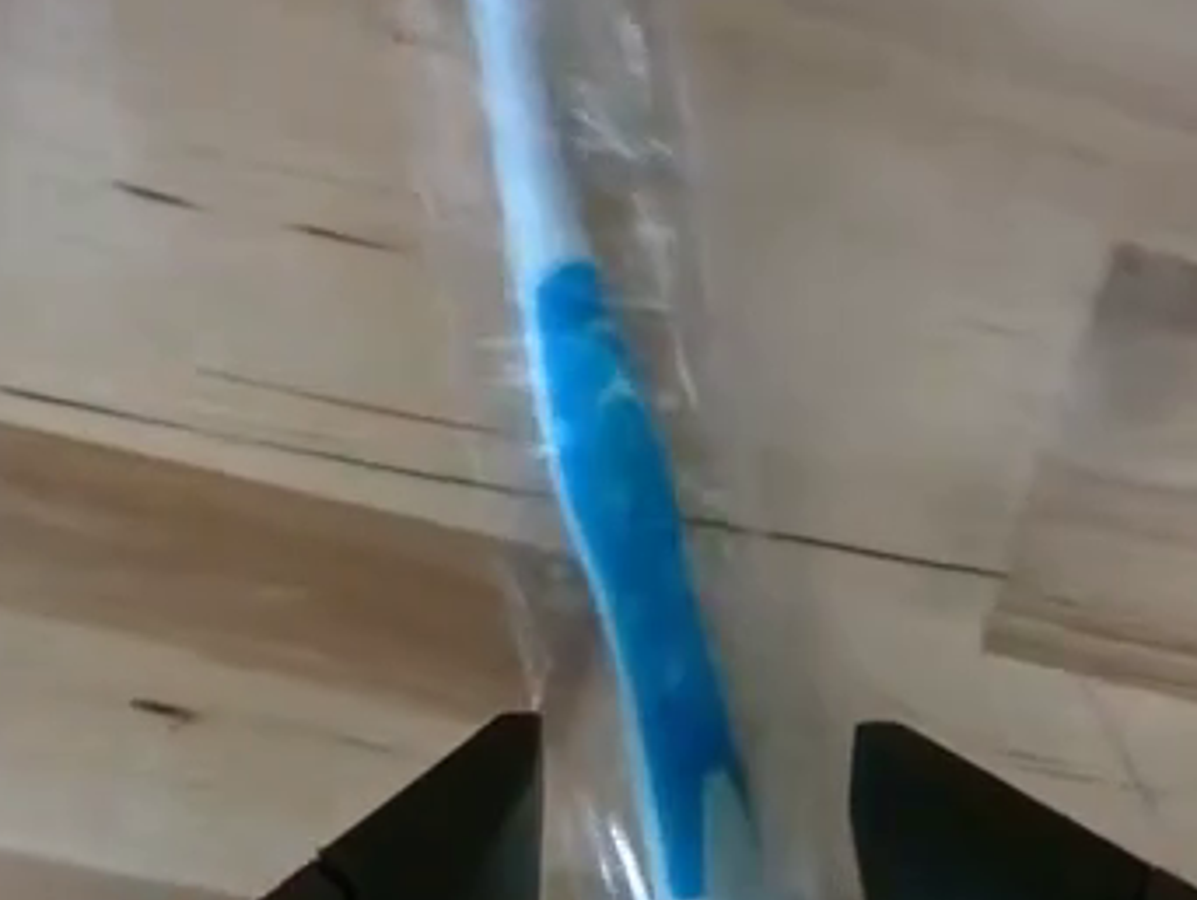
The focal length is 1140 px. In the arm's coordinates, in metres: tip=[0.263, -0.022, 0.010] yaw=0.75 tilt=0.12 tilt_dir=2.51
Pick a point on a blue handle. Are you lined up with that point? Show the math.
Blue handle: at (617, 607)
Going straight down, the gripper lands at: (726, 757)
Error right in the picture ≈ -0.011 m
Error up in the picture ≈ 0.016 m
Picture right, in the arm's axes = (cos(yaw), sin(yaw)) = (cos(0.75), sin(0.75)) = (0.732, 0.682)
Picture up, in the arm's axes = (-sin(yaw), cos(yaw)) = (-0.682, 0.732)
Move = error right × picture right + error up × picture up = -0.011 × (0.732, 0.682) + 0.016 × (-0.682, 0.732) = (-0.019, 0.004) m
Goal = tip + move = (0.263, -0.022) + (-0.019, 0.004) = (0.244, -0.018) m
Distance to move = √((-0.019)² + 0.004²) = 0.019 m
Lined up (within 0.02 m)? 0.019 < 0.02, so yes
